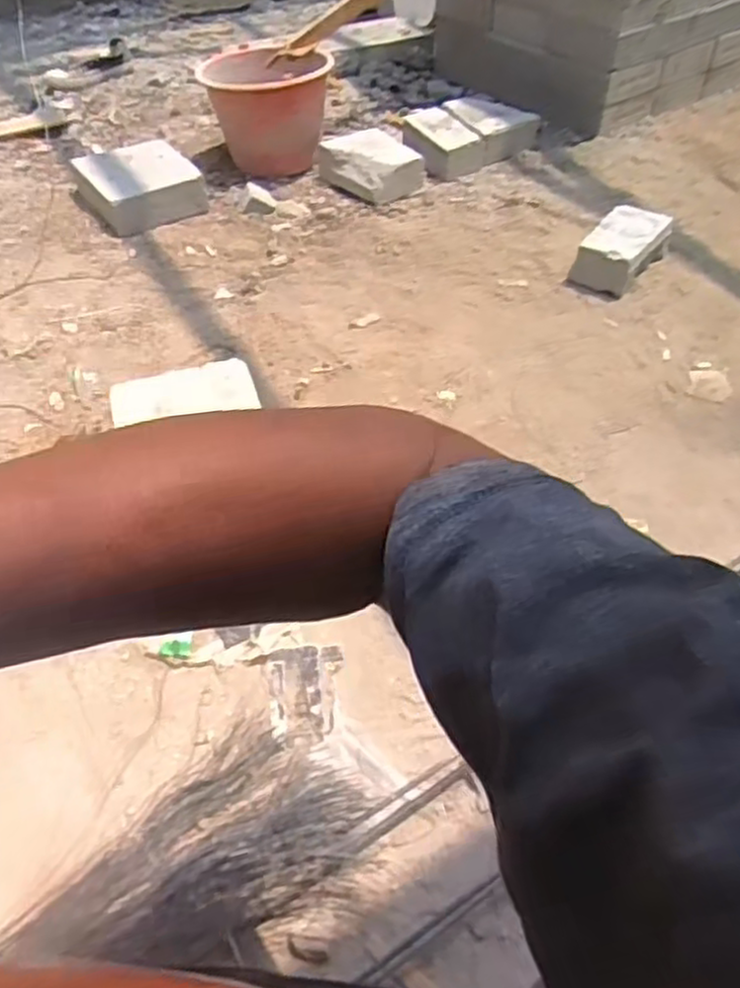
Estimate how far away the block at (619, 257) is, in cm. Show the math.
Endpoints: (636, 207), (604, 294)
True span ≈ 17.4 cm
Span in the image = √((636 − 604)² + (294 − 207)²) = 93 px
Focal length ≈ 730 px
Depth = focal length × true span / span in the image = 730 × 17.4 / 93 = 136.6 cm
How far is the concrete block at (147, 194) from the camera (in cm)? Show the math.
Endpoints: (86, 204), (201, 172)
True span ≈ 24.1 cm
Span in the image = √((201 − 86)² + (204 − 172)²) = 119 px
Depth = focal length × true span / span in the image = 730 × 24.1 / 119 = 147.8 cm
